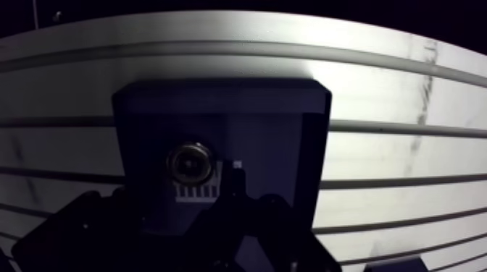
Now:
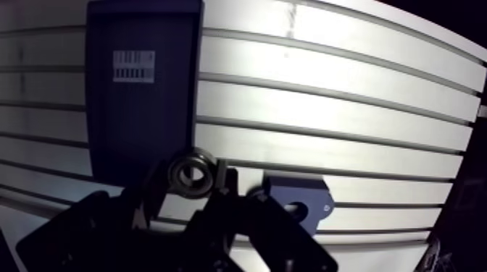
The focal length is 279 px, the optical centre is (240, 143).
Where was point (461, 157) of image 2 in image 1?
out of view
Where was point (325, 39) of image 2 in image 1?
[455, 120]
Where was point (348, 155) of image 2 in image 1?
[448, 231]
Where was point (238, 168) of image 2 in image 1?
[341, 268]
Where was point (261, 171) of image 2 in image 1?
[364, 264]
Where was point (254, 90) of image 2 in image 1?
[372, 193]
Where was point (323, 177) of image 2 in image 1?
[420, 255]
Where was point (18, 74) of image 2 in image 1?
[23, 179]
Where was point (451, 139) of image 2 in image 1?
out of view
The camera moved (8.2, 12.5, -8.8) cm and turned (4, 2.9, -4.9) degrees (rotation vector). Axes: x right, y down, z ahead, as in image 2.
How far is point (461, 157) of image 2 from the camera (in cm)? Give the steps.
In image 1: out of view, so can't triangulate
Depth ~ 34.7 cm
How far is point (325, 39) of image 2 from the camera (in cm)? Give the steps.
In image 1: (455, 120)
Lens distortion: too large to triangulate
Depth ~ 28.5 cm
